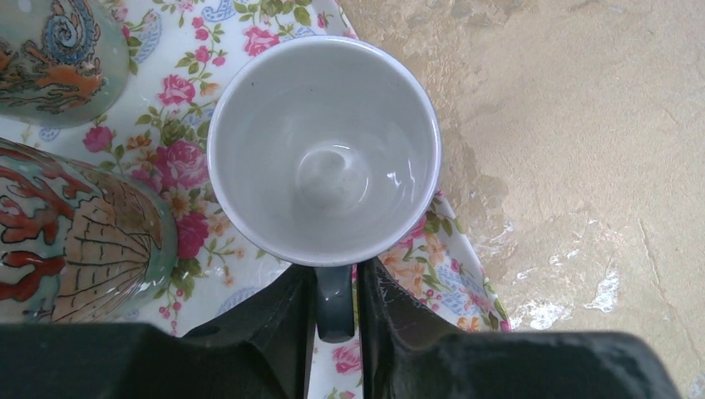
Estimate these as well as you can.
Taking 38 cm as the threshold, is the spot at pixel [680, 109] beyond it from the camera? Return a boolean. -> false
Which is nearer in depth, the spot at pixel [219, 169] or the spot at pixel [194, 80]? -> spot at pixel [219, 169]
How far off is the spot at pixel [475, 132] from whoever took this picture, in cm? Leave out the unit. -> 19.7
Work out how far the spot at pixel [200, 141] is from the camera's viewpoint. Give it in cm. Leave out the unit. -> 19.2
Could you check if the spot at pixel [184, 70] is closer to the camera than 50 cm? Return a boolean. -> true
